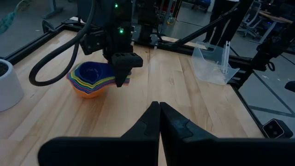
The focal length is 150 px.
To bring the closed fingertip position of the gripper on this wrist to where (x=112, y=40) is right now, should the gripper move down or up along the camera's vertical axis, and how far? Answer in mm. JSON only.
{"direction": "up", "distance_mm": 112}

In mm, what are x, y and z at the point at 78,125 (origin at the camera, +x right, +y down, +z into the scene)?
(-152, 88, 321)

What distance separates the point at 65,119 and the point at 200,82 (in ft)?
1.474

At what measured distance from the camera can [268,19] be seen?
386.9 centimetres

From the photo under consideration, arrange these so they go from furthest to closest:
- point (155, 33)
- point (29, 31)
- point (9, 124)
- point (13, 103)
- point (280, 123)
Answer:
point (29, 31)
point (155, 33)
point (280, 123)
point (13, 103)
point (9, 124)

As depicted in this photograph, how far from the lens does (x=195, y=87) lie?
0.526 m

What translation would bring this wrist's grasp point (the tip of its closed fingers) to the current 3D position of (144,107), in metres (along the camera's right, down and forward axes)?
(-0.022, 0.043, 0.292)

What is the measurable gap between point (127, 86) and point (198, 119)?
0.223 m

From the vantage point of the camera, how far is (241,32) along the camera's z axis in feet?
15.410

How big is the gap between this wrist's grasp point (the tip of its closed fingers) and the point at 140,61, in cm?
19.6

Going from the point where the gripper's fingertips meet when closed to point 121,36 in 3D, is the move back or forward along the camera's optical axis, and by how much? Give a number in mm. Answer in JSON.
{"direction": "forward", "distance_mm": 202}

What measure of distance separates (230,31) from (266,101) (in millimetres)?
2090

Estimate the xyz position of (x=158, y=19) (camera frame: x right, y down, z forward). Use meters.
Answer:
(0.045, -0.285, 0.650)

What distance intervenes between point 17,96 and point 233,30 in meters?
0.784

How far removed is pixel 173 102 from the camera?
442 millimetres

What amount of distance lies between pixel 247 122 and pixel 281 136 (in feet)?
0.274

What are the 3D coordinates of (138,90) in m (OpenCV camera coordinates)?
(-0.030, 0.017, 0.452)

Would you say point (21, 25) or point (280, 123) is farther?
point (21, 25)

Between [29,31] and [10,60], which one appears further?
[29,31]

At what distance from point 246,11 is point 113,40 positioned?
1.918 feet

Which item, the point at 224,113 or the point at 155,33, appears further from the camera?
the point at 155,33

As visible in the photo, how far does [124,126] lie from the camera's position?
34.4cm

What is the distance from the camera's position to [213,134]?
0.383 metres

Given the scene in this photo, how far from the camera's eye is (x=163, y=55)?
664 mm

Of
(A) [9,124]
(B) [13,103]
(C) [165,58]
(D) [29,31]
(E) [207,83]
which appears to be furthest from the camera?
(D) [29,31]

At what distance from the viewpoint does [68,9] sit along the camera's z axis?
3395 mm

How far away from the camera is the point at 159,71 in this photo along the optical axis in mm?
558
